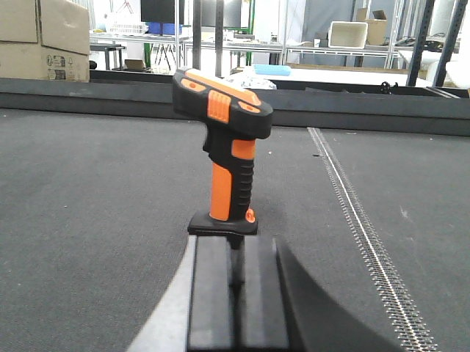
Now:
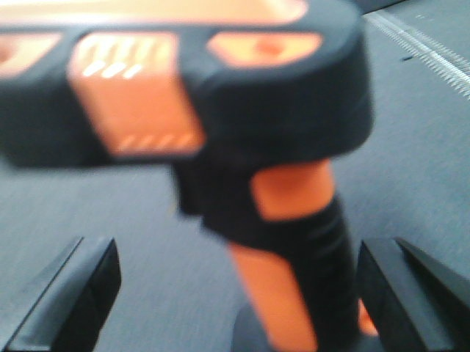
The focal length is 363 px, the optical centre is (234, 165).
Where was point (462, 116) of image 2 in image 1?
[324, 185]
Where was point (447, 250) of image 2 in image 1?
[289, 222]
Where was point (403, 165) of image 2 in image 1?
[288, 194]
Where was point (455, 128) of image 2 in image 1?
[318, 188]
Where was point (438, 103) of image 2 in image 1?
[318, 177]
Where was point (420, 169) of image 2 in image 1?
[295, 197]
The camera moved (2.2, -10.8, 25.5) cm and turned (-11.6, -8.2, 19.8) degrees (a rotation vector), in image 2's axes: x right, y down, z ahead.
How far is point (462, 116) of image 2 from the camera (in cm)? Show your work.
Same point in image 1: (324, 185)
Lens distortion: small
Without the rotation = (324, 185) rotated by (11.6, 8.2, -19.8) degrees = (371, 68)
Shift in x = 371 - 462 = -91 px
Pixels from centre = 371 - 234 = 137 px
Depth = (focal length * move right - pixels from centre * move ahead) / shift = (363 * 2.2 - 137 * 25.5) / (-91) = (798.6 - 3493.5) / (-91) = -2694.9 / (-91) = 29.6 cm
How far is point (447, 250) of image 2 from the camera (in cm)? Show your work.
Same point in image 1: (289, 222)
Lens distortion: small
Without the rotation = (289, 222) rotated by (11.6, 8.2, -19.8) degrees = (346, 118)
Shift in y = 118 - 250 = -132 px
Pixels from centre = 118 - 165 = -47 px
Depth = (focal length * move down - pixels from centre * move ahead) / shift = (363 * (-10.8) - (-47) * 25.5) / (-132) = (-3920.4 - (-1198.5)) / (-132) = -2721.9 / (-132) = 20.6 cm
